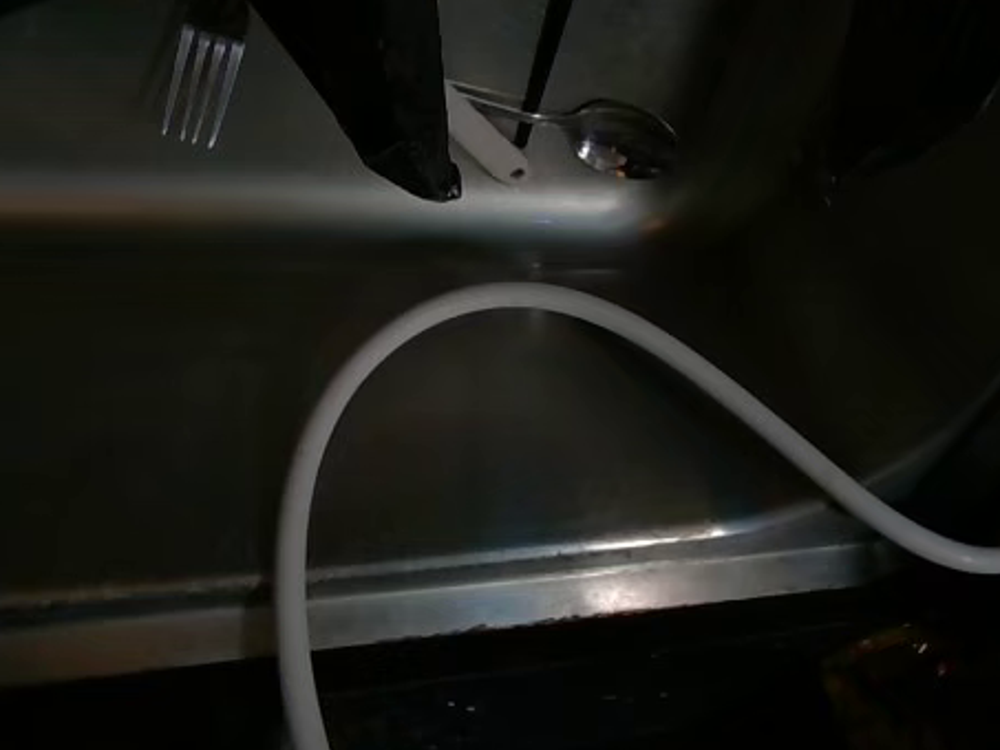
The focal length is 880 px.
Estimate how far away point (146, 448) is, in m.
0.324
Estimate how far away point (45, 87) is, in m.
0.351
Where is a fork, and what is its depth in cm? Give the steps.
Pixel: (197, 71)
Opposite edges: (176, 24), (246, 33)
Size in the image = √((246 - 176)² + (33 - 24)²) = 71 px
Actual size ≈ 2.7 cm
Distance from the camera = focal length · actual size / size in the image = 880 · 2.7 / 71 = 33.5 cm
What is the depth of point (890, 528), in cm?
34.4
